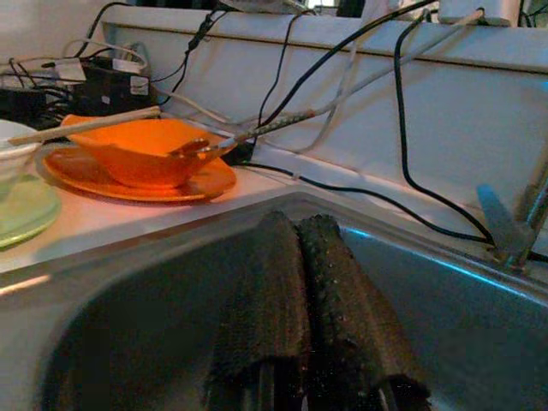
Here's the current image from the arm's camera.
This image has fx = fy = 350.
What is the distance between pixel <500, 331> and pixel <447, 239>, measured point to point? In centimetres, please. 11.1
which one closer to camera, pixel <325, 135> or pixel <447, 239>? pixel <447, 239>
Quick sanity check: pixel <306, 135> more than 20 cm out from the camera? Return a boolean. true
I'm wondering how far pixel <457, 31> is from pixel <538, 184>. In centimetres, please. 17.3
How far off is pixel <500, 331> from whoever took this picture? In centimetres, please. 33.1
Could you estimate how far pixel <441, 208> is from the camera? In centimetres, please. 41.7
